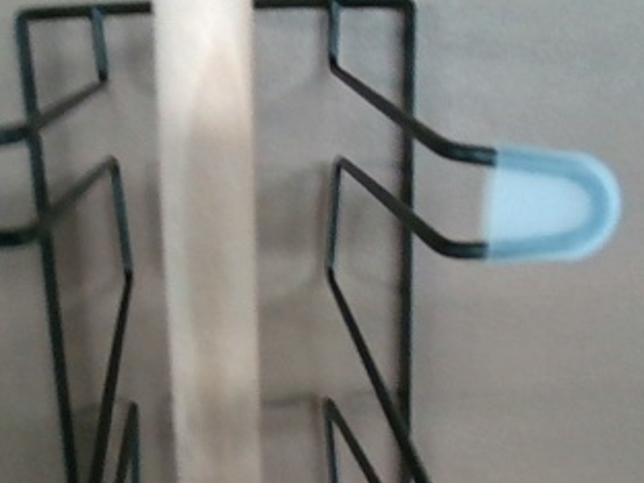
the spot at (616, 471) camera depth (cm) ... 33.2
distant one of the spot at (589, 434), the spot at (13, 75) ... spot at (589, 434)
depth at the spot at (275, 269) (cm) ... 29.9
camera-to-spot at (174, 5) distance (cm) ... 12.8
the spot at (106, 349) distance from lens (cm) ... 29.8
camera depth of the spot at (591, 318) (cm) ... 31.7
point-to-point distance the spot at (275, 269)–the spot at (106, 349) (cm) ... 7.1
